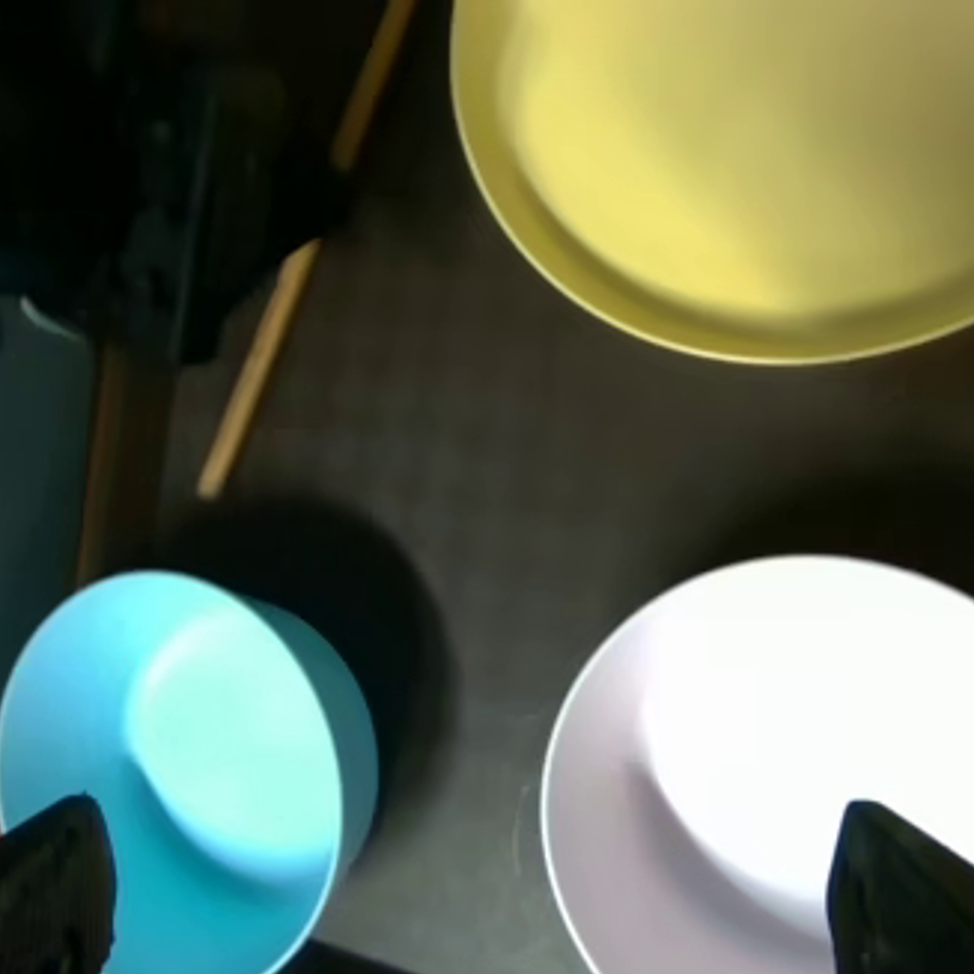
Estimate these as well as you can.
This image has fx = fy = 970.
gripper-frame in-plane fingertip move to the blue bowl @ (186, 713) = Left 3.5 inches, down 4.5 inches.
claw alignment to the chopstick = Left 1.4 inches, up 2.2 inches.
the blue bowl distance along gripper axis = 7.4 inches.
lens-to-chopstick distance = 11.8 inches.
